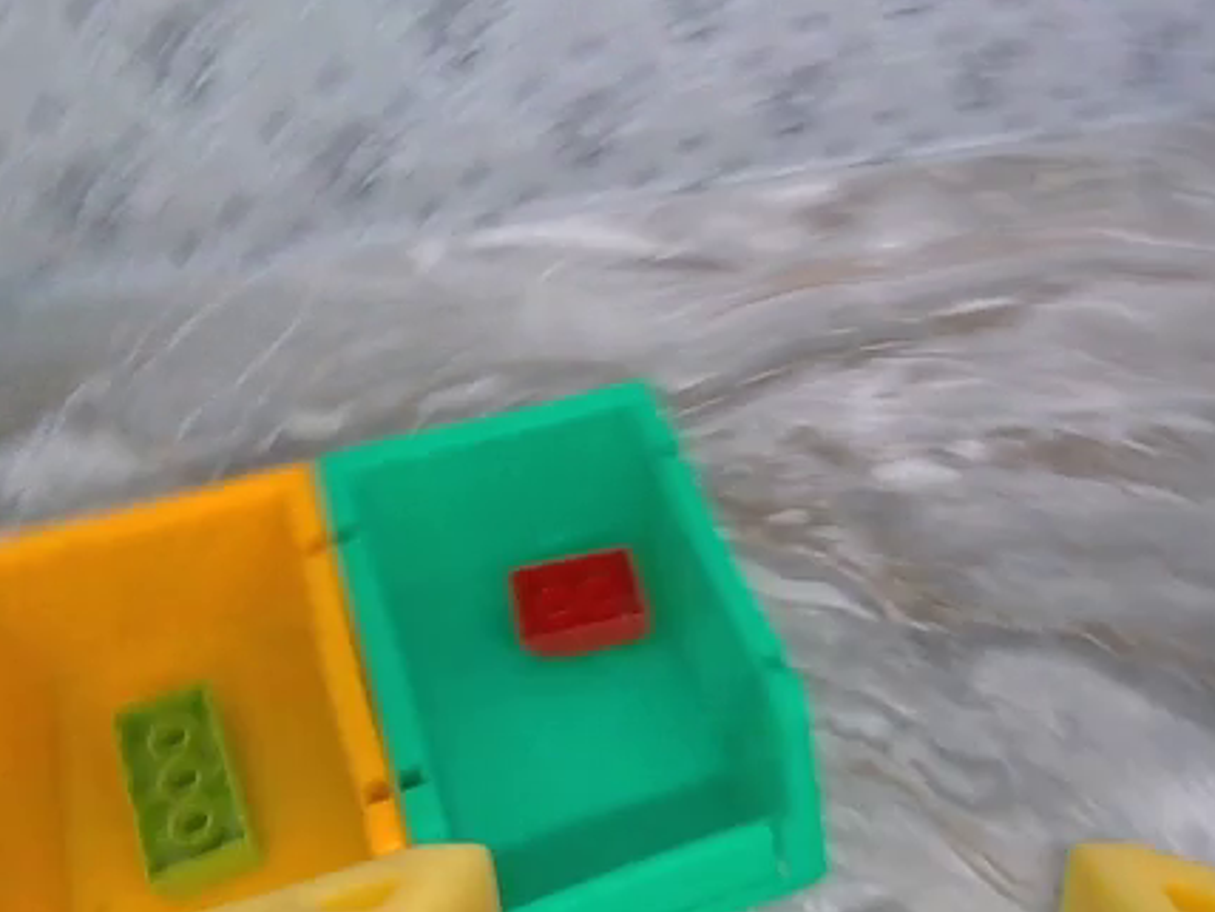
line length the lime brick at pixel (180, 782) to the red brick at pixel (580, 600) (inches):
5.8
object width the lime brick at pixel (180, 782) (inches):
1.4
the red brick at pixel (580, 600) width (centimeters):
5.0
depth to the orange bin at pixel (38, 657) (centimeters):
38.3
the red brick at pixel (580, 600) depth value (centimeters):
42.0
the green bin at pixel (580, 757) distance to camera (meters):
0.405
